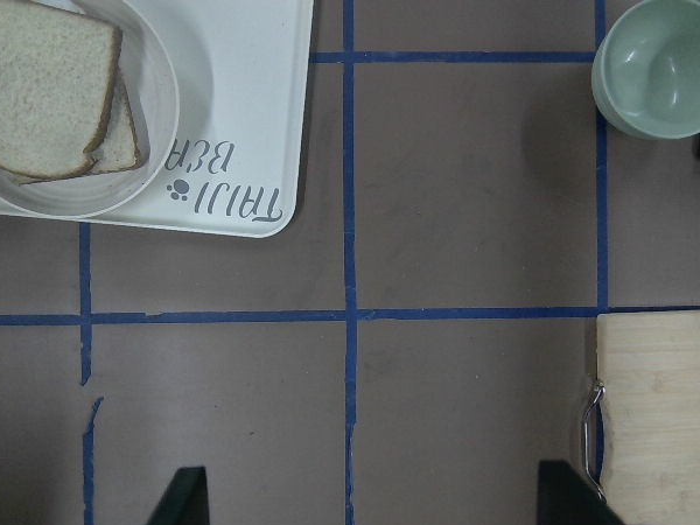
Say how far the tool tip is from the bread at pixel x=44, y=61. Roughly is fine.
Roughly 445 millimeters.
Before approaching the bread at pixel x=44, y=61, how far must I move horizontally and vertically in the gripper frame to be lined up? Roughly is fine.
247 millimeters left, 205 millimeters up.
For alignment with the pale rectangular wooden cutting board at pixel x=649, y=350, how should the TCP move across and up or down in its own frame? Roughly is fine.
279 millimeters right, 44 millimeters down.
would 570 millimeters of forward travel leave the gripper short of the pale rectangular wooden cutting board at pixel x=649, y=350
No.
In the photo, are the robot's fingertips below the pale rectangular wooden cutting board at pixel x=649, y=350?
Yes.
